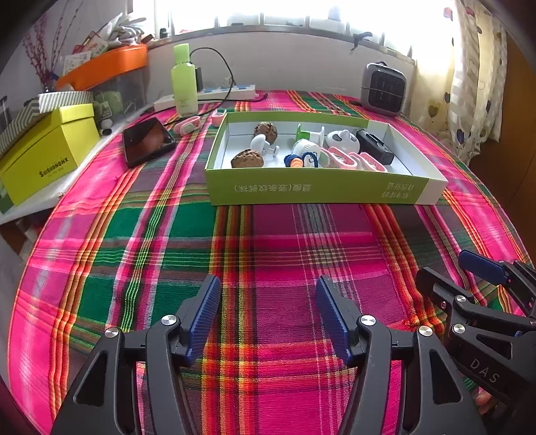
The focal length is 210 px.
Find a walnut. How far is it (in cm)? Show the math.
Position in the image: (248, 157)
Endpoints: (232, 158), (262, 157)
Apparent size = √((262 − 232)² + (158 − 157)²) = 30 px
True size ≈ 2.7 cm
Depth = focal length × true size ÷ apparent size = 210 × 2.7 ÷ 30 = 18.9 cm
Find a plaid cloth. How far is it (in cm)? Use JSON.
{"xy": [131, 242], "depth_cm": 14.4}
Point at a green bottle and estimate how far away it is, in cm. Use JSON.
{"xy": [183, 73], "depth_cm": 27.4}
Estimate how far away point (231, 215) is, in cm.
16.3
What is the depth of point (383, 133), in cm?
25.4
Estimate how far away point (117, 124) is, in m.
0.38
